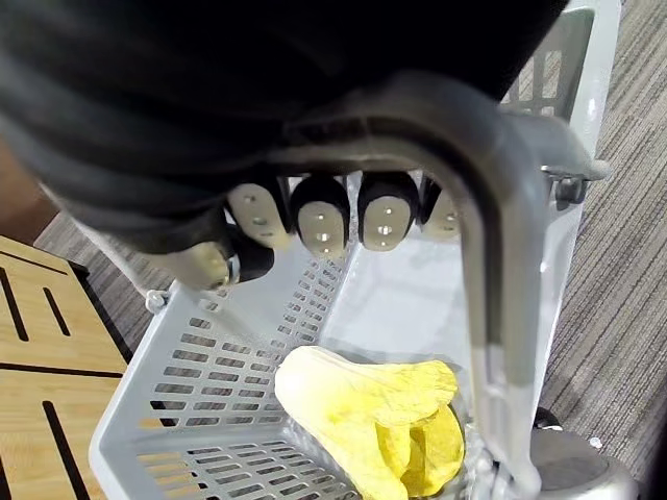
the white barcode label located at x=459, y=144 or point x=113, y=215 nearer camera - No white barcode label in this image.
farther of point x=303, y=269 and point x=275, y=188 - Point x=303, y=269.
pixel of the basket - x=177, y=366
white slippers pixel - White slippers not found.
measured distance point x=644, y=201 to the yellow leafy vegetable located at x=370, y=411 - 0.65 m.
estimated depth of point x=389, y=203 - 0.09 m.
